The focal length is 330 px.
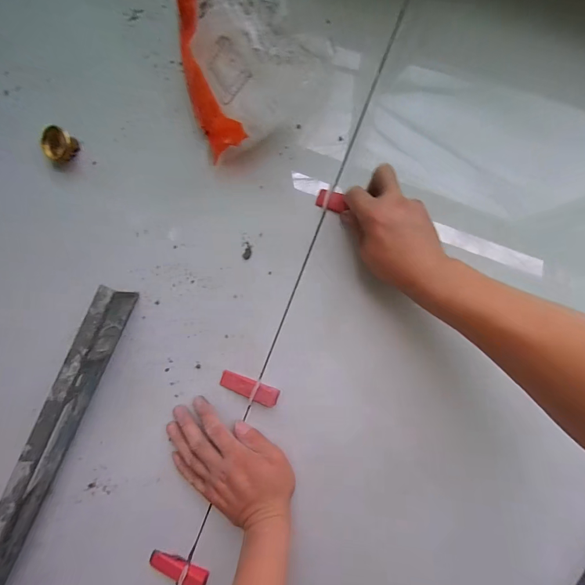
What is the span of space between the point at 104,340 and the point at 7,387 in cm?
64.0

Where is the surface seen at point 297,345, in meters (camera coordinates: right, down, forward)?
(0.006, 0.066, 0.409)

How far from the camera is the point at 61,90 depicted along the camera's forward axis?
446mm

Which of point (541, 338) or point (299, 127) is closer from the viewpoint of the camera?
point (541, 338)

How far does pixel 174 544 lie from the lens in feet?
1.417

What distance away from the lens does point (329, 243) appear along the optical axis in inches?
15.81

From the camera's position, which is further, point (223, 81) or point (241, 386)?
point (241, 386)

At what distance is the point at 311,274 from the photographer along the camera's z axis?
40.7 centimetres

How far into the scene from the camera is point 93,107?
17.13 inches

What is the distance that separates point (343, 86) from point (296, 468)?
0.486 metres

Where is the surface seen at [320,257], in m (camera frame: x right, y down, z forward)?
(0.034, -0.043, 0.404)

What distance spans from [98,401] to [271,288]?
0.273m

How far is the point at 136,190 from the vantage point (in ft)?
1.387

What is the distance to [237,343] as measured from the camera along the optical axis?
1.348 feet

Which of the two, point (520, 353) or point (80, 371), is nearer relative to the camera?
point (520, 353)

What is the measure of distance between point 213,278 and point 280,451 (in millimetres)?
228

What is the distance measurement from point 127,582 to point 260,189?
1.808ft

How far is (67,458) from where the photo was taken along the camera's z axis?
425 mm

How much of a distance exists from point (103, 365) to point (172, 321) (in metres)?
0.107

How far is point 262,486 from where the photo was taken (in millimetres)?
362

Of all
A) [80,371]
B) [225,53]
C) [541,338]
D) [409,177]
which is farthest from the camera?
[409,177]

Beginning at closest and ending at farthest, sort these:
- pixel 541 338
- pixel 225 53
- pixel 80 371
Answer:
pixel 541 338
pixel 225 53
pixel 80 371

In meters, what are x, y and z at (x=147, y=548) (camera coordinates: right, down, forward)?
(-0.188, 0.332, 0.425)
